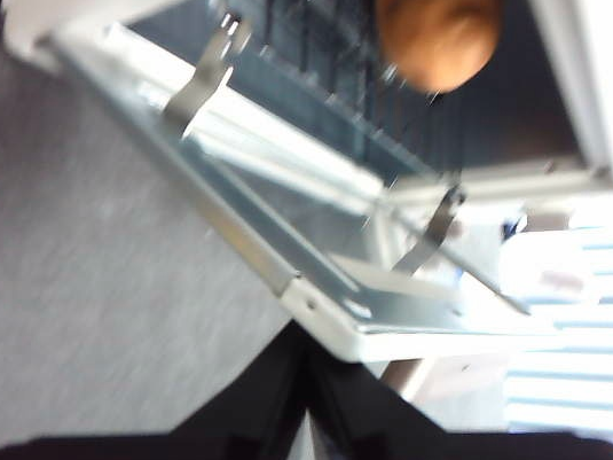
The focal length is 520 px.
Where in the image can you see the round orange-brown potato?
(438, 13)

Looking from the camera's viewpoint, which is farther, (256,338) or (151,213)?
(256,338)

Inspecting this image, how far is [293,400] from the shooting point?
100 mm

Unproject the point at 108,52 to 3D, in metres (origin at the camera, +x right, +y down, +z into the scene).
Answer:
(-0.076, -0.068, 0.200)

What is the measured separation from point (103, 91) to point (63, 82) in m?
0.097

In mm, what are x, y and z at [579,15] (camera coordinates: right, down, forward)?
(83, -65, 159)

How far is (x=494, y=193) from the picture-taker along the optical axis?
1.177 ft

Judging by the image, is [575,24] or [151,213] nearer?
[575,24]

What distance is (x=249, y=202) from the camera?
0.445 feet

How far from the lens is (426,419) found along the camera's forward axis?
8.2 centimetres

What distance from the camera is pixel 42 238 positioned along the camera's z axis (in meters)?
0.223

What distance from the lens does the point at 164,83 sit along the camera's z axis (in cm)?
22.6

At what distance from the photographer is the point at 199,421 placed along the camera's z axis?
3.24 inches

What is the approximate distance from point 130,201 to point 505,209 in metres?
0.261

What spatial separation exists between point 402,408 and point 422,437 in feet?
0.076

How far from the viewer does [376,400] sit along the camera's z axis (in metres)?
0.087

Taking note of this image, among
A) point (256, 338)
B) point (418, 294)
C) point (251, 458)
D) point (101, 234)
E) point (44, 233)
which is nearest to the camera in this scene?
point (251, 458)

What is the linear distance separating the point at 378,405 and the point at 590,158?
0.260 metres
